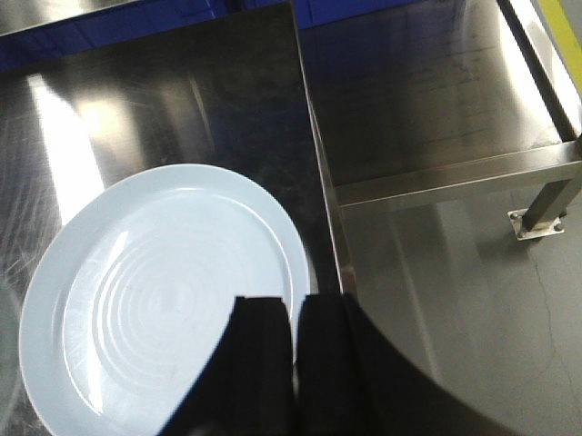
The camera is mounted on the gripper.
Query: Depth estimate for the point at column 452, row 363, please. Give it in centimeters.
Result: Maybe 98.4 centimeters.
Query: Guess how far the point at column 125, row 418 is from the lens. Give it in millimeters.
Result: 265 millimeters, roughly.
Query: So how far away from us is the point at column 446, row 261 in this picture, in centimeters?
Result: Depth: 108.8 centimeters.
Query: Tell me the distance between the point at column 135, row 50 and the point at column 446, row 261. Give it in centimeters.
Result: Around 89.4 centimeters, point to point.
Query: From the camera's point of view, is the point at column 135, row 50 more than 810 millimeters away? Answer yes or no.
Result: No
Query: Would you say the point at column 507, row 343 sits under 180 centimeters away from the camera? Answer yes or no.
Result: Yes
